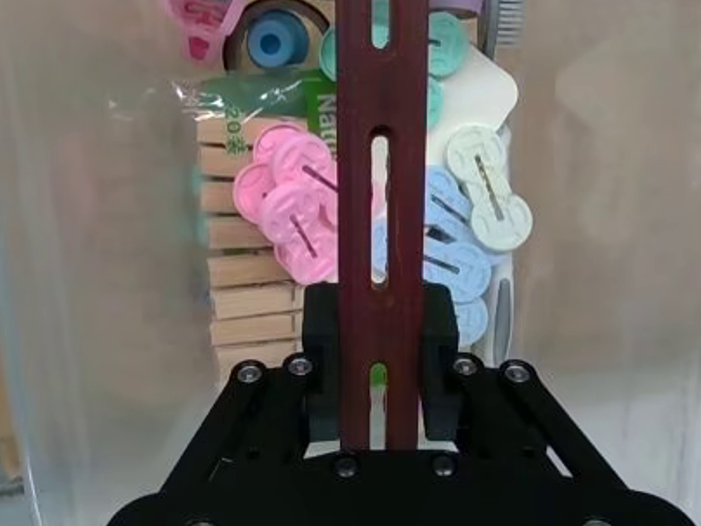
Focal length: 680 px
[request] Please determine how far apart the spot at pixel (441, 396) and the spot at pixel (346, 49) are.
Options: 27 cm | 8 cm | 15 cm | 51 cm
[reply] 8 cm
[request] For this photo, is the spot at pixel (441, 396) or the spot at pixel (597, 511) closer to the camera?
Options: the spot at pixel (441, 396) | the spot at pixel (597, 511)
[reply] the spot at pixel (597, 511)
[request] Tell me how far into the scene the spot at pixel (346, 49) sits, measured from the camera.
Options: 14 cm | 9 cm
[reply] 14 cm
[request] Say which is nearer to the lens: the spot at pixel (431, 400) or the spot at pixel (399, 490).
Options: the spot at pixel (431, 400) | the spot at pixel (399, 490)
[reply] the spot at pixel (399, 490)
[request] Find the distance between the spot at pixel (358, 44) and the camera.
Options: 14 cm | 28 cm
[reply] 14 cm
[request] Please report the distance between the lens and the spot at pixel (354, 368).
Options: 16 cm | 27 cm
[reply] 16 cm
